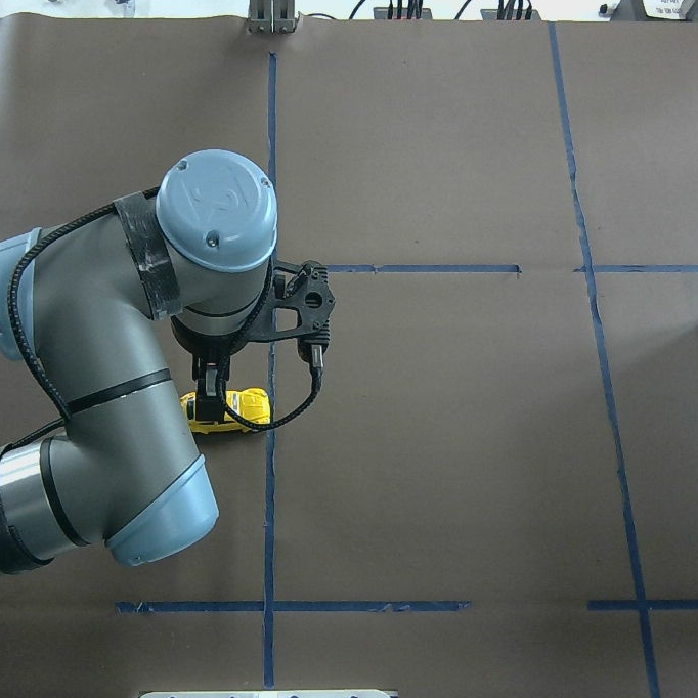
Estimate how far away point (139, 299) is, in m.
0.454
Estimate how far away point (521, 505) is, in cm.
79.6
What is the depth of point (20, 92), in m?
0.982
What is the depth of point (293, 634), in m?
0.749
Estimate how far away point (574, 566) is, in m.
0.773
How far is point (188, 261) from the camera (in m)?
0.454
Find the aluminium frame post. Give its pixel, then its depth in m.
(270, 9), 0.992 m
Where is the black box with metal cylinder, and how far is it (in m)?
(662, 3), 1.098 m
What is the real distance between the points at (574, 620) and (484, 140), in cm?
61.3
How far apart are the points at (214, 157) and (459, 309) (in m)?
0.509
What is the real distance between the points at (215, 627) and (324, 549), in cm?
14.1
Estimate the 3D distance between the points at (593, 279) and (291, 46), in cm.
52.8
